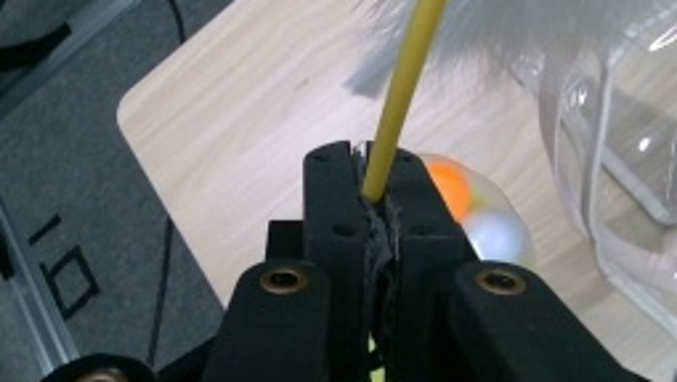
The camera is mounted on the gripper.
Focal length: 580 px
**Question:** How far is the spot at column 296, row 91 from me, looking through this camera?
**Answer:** about 0.462 m

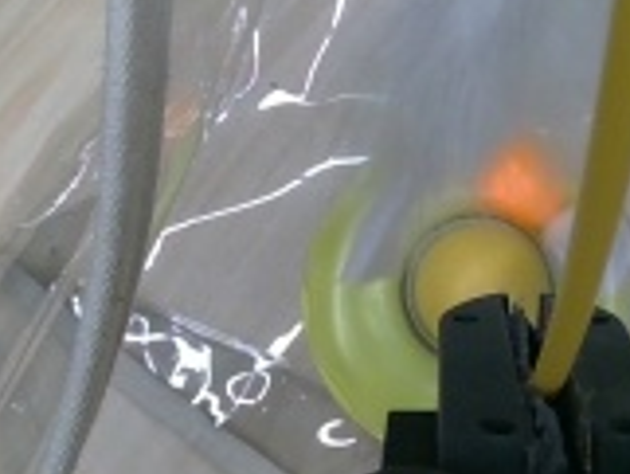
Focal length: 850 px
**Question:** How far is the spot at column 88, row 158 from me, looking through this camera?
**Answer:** about 0.291 m

